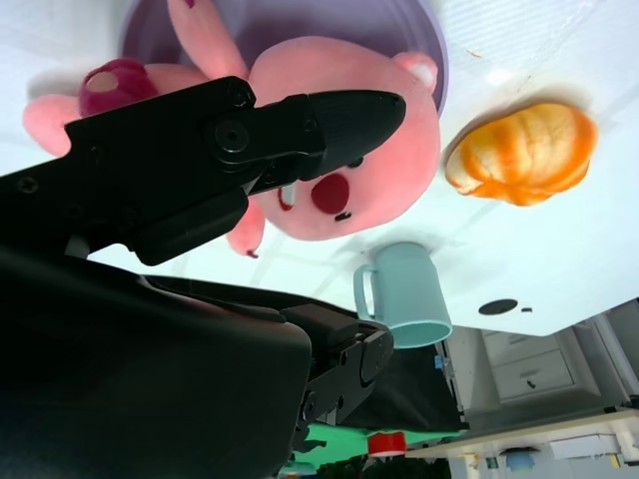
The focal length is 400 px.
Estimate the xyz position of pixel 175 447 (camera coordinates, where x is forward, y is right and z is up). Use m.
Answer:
(0.062, -0.023, -0.033)

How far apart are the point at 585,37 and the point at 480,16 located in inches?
2.88

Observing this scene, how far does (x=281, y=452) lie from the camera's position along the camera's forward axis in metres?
0.08

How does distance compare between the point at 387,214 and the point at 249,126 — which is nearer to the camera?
the point at 249,126

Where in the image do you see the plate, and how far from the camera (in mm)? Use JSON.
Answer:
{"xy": [434, 51], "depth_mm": 224}

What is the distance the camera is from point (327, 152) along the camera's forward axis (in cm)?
10.0

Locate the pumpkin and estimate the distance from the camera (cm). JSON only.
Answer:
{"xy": [524, 150], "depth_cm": 27.3}

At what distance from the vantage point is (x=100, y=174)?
70 mm

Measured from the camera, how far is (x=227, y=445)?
70mm

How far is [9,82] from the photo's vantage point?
254mm

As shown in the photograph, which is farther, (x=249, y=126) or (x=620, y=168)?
(x=620, y=168)

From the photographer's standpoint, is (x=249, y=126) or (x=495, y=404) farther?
(x=495, y=404)

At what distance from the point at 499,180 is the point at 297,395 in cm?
26.7

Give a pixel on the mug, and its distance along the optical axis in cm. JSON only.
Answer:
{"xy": [403, 290], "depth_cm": 39.6}

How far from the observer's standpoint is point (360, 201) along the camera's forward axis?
7.85 inches

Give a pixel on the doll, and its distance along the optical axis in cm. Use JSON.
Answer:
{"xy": [394, 165], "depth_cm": 19.6}

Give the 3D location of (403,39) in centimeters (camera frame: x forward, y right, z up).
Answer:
(23.0, 4.8, 12.0)

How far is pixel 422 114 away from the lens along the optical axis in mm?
200

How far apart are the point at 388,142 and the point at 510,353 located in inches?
73.78

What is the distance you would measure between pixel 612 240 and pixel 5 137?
600mm

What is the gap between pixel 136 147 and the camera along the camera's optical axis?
7.4cm
